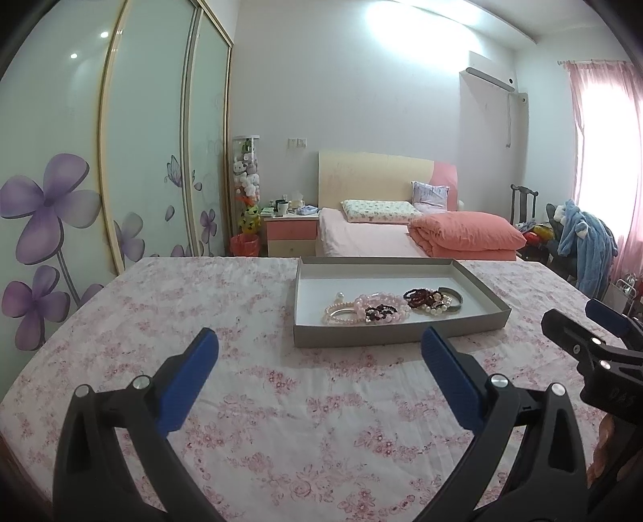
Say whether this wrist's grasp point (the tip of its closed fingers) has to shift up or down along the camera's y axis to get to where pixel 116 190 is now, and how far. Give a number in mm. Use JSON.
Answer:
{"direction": "up", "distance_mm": 332}

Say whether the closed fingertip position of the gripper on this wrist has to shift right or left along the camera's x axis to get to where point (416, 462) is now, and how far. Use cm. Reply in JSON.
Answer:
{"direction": "right", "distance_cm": 8.1}

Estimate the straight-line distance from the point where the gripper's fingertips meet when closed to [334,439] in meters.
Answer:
0.128

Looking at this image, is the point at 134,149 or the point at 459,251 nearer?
the point at 134,149

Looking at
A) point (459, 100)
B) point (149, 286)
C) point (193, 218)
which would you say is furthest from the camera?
point (459, 100)

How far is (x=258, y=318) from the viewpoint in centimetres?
34.0

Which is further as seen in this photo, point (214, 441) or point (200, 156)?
point (200, 156)

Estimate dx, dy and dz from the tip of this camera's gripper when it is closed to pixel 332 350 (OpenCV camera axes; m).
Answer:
(0.015, 0.072, 0.154)

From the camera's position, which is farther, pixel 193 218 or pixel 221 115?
pixel 221 115

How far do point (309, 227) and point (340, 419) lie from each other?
194.3cm

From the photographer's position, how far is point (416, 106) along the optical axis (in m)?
2.015

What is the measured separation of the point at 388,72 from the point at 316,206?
63.86 inches

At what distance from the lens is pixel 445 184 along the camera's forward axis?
2.261 meters

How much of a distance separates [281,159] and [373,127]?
94.1cm

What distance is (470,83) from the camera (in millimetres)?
1877

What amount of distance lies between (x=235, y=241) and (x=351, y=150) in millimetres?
1365

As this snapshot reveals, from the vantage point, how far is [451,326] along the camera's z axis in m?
0.286

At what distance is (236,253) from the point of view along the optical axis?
2020 millimetres

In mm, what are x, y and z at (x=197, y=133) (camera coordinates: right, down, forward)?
(-874, -914, 1425)

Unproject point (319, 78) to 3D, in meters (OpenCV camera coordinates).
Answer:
(-0.009, -1.751, 1.881)

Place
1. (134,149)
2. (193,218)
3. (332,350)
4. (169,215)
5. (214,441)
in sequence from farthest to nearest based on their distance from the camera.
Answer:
(193,218) > (169,215) > (134,149) > (332,350) > (214,441)

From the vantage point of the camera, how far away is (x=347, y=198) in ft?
7.469

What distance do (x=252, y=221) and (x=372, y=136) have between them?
4.591 ft

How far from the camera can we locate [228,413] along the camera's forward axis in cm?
19.2

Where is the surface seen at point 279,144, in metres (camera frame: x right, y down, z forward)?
(-0.390, -1.102, 2.116)

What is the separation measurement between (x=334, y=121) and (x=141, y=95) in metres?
1.738

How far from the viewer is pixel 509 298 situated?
378 millimetres
